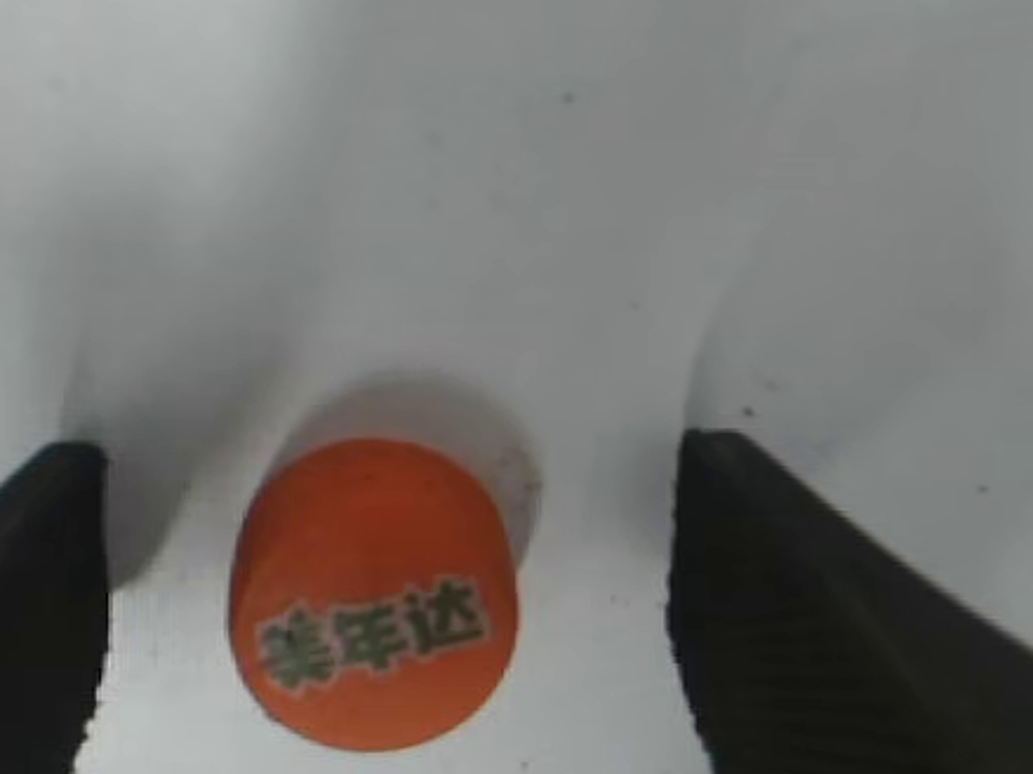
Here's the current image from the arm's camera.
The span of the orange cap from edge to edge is 2.6 centimetres.
